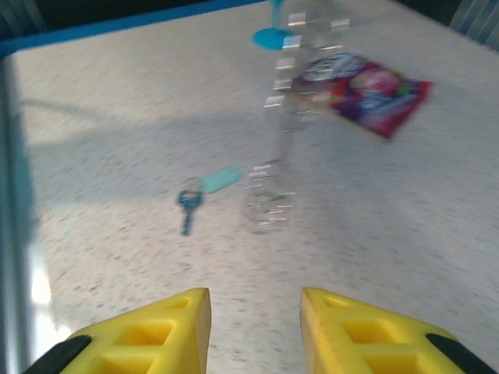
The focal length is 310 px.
> Would the key near x=189, y=202 have to move leftward in the image to sit directly above or below the snack packet near x=374, y=89?
No.
> Which is safer from a crop that removes the bottom part of the photo, the snack packet near x=374, y=89 or the key near x=189, y=202?
The snack packet.
> If a box is put right beside the snack packet near x=374, y=89 on its left-hand side in the picture, is it horizontally closer to the key near x=189, y=202 than the snack packet near x=374, y=89 is?
Yes.
